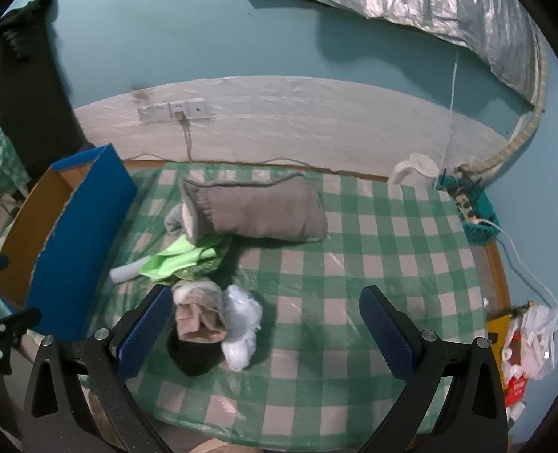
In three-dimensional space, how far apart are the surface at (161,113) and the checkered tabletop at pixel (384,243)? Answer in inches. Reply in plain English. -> I'd say 36.2 inches.
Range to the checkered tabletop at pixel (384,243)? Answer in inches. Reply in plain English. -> Approximately 12.7 inches.
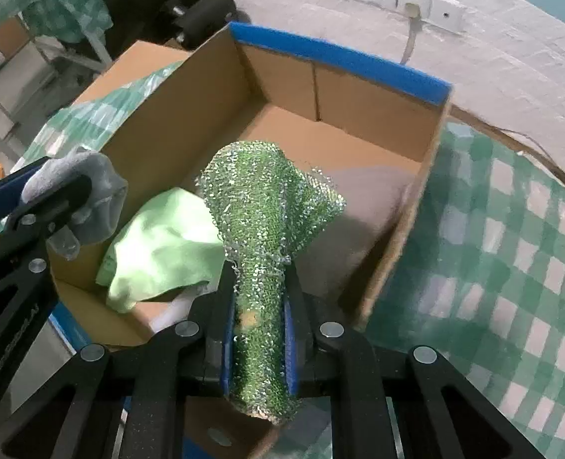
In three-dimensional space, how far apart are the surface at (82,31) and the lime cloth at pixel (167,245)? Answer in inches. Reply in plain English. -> I'd say 25.4 inches.
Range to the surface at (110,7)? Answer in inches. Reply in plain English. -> Approximately 23.5 inches.
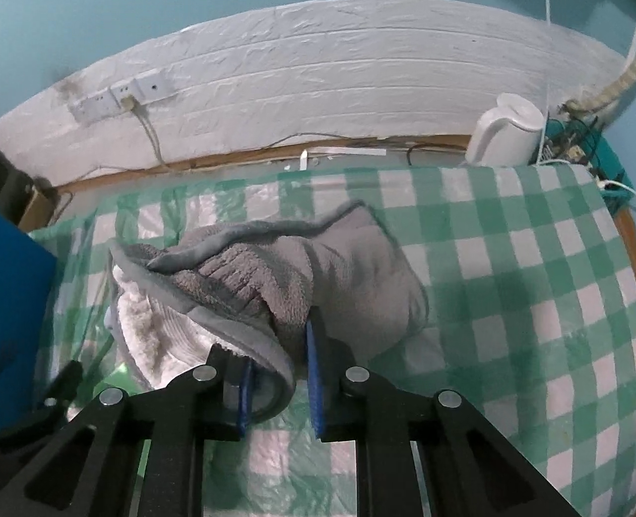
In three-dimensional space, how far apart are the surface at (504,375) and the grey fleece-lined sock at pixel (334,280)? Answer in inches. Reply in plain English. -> I'd say 6.7 inches.
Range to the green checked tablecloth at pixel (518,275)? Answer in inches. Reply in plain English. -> Approximately 9.1 inches.
